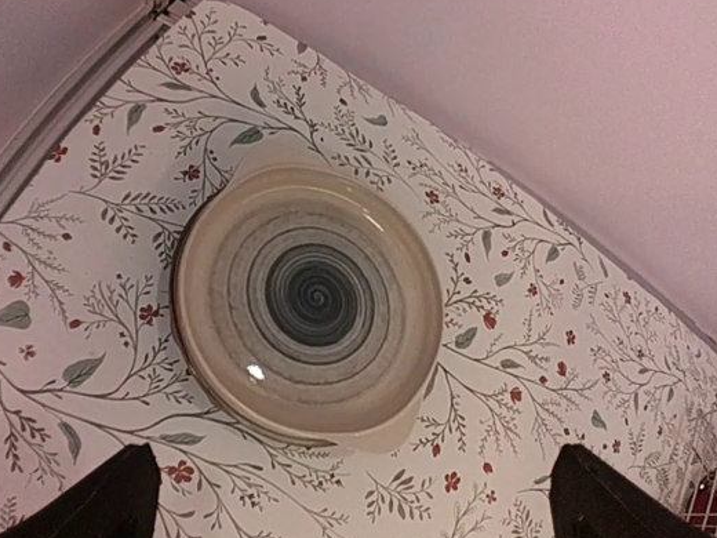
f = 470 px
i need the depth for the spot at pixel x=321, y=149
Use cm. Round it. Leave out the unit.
40

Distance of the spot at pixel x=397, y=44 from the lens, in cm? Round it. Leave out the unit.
42

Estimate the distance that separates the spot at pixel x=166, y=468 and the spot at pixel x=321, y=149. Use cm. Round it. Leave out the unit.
28

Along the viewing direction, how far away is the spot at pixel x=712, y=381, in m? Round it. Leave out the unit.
0.60

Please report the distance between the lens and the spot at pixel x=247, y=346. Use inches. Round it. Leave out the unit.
11

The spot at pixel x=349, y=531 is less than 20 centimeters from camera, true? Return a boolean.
False

